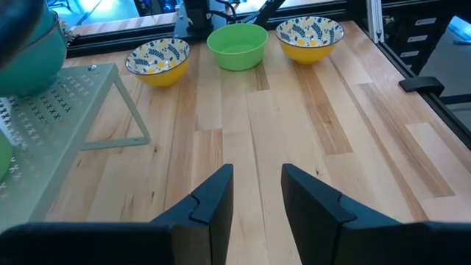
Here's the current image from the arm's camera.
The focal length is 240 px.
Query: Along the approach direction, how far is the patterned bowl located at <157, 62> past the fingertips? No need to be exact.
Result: 41 centimetres
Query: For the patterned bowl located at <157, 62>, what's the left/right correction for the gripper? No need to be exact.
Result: left by 17 centimetres
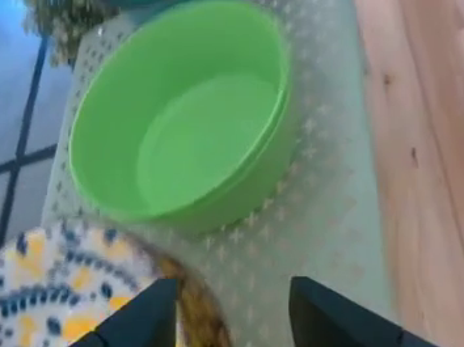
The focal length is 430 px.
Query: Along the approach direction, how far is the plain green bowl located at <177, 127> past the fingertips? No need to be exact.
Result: 15 centimetres
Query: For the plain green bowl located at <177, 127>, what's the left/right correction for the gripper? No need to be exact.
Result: left by 2 centimetres
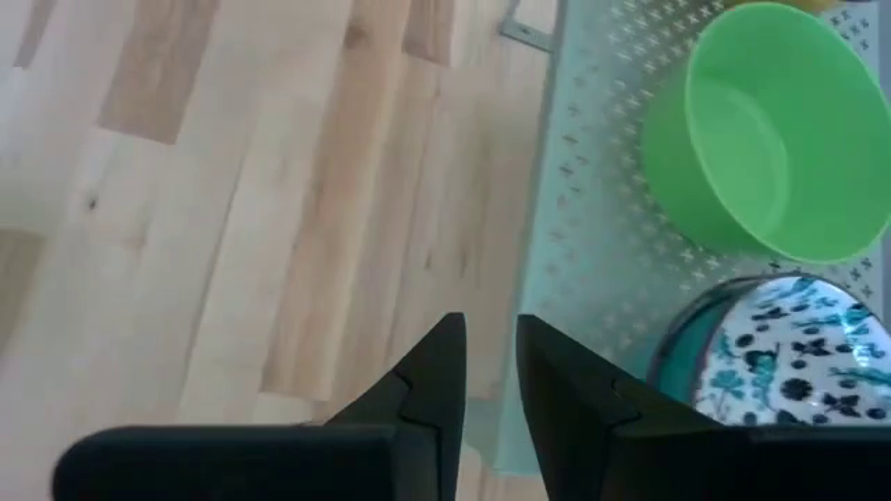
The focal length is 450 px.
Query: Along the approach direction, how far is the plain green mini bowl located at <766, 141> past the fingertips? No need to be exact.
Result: 14 centimetres
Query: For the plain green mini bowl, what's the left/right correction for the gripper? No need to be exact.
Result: right by 15 centimetres
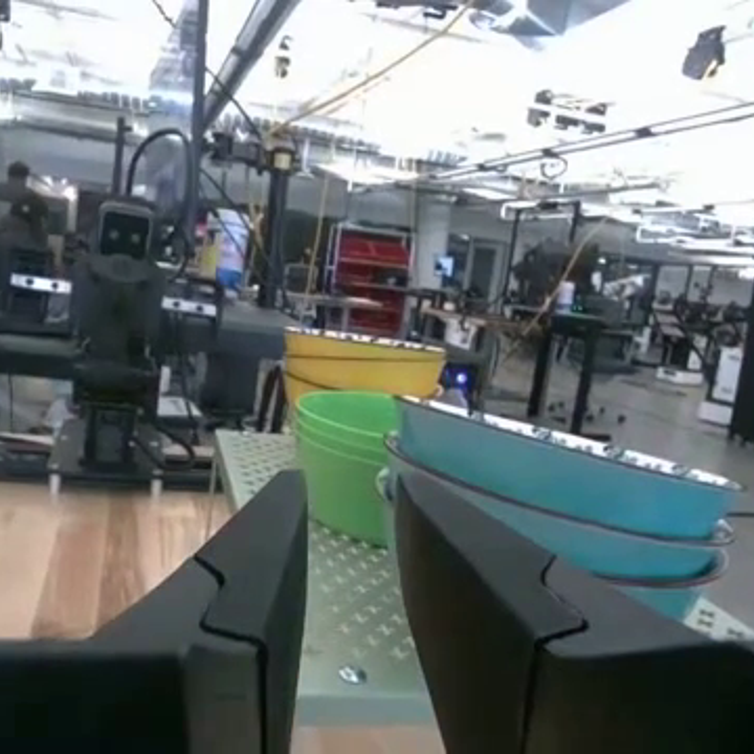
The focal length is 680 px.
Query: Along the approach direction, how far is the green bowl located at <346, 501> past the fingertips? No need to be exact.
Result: 20 centimetres
